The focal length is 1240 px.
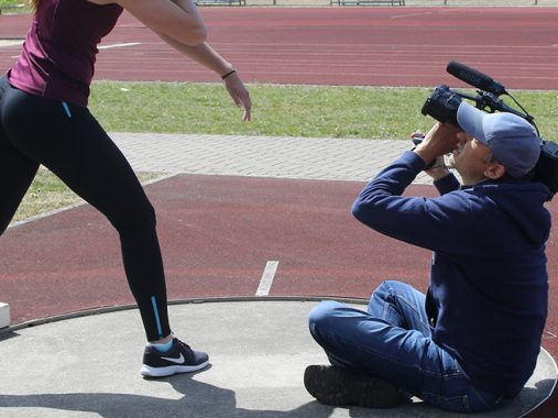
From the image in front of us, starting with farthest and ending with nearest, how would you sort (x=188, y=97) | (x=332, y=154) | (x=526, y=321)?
(x=188, y=97), (x=332, y=154), (x=526, y=321)

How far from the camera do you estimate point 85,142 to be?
15.1ft

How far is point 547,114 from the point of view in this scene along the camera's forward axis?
42.4 feet

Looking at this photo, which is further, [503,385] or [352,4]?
[352,4]

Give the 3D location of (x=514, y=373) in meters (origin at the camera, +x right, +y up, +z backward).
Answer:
(0.85, -0.60, -4.46)

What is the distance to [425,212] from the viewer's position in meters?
4.29

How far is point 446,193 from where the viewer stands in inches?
182

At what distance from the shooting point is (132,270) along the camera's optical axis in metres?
4.86

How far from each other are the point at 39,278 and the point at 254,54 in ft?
50.5

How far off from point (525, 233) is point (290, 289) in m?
2.33

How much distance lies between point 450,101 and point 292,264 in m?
2.86

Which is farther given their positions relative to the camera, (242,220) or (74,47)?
(242,220)

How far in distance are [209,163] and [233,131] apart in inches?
76.4

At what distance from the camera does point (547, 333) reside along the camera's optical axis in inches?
220

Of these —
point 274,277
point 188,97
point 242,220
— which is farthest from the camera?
point 188,97

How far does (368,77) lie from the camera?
1760 centimetres

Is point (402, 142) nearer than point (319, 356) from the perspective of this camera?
No

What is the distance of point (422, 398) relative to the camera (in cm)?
462

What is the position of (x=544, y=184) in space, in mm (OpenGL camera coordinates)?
(936, 87, -4318)

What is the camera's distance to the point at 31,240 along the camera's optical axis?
7.70 meters

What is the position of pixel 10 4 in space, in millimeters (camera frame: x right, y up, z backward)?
(-8421, 6422, -39297)

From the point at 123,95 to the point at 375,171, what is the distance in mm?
6128

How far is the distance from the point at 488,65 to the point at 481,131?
1481cm
